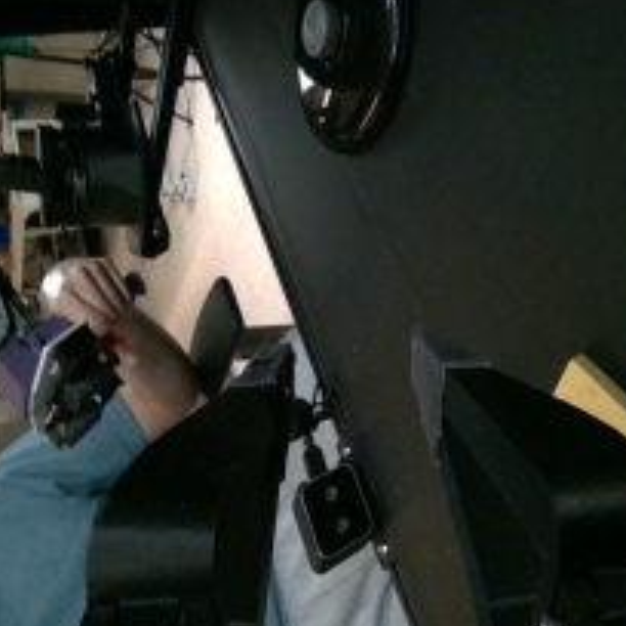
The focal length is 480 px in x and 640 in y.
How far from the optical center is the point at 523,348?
23.1 centimetres

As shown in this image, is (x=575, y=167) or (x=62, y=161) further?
(x=62, y=161)

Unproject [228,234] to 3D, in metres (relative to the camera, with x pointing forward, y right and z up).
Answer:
(1.966, -0.341, 0.239)

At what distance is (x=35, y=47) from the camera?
7.760 ft

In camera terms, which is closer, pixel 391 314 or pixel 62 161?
pixel 391 314

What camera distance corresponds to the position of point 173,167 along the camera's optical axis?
2.487 meters

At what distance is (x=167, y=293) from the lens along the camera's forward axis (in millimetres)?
2742

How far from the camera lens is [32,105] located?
245.2 cm

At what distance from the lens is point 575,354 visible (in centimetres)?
20.9

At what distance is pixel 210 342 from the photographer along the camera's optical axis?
2.402 feet

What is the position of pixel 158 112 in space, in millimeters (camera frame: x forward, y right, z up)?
(601, -192, 188)

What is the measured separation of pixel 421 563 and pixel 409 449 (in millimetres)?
55

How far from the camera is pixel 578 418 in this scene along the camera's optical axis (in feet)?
0.286

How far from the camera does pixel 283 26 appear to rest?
39.0 cm

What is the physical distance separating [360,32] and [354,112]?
3.5 centimetres

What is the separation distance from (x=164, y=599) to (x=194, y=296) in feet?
7.725

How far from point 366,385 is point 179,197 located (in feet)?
7.422

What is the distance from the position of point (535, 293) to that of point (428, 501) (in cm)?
12.4

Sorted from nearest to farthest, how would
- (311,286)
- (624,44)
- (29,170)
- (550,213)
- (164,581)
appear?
(164,581) → (624,44) → (550,213) → (311,286) → (29,170)

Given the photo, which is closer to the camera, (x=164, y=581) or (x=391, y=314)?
(x=164, y=581)

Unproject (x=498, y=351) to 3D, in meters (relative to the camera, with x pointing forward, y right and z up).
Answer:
(0.244, 0.095, -0.015)

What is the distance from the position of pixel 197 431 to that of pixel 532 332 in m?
0.183

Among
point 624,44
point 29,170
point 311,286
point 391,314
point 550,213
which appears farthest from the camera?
point 29,170
